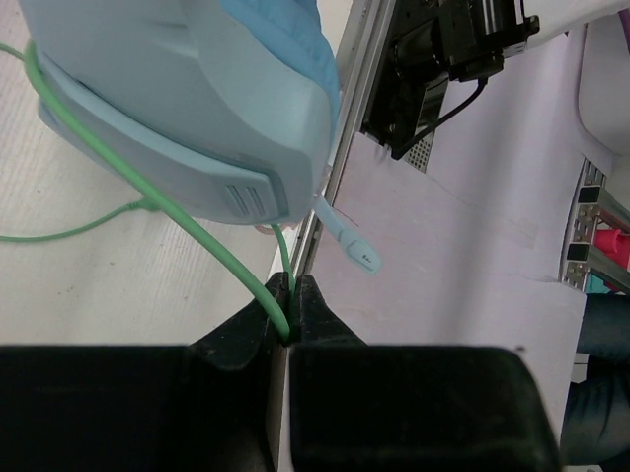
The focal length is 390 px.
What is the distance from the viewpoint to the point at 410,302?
0.478 m

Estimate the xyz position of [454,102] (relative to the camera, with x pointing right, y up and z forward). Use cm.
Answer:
(18.7, 17.9, 52.1)

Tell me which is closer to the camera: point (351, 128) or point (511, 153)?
point (351, 128)

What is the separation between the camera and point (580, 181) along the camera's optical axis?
27.77 inches

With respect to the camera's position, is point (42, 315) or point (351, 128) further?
point (351, 128)

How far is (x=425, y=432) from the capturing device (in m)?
0.030

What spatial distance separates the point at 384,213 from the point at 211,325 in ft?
0.747

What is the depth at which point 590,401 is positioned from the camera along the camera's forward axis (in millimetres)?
914

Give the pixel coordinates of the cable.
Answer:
(187, 226)

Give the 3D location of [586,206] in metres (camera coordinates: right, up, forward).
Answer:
(0.486, 0.052, 0.698)

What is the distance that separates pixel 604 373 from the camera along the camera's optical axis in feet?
3.095

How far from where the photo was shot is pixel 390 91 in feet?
1.442

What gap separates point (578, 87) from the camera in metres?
0.685

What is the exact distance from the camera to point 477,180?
54.9 cm

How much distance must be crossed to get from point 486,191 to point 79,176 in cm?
50.4

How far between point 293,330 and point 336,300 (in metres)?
0.329

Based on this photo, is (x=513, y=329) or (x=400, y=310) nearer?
(x=400, y=310)

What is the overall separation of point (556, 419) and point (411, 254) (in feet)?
1.594
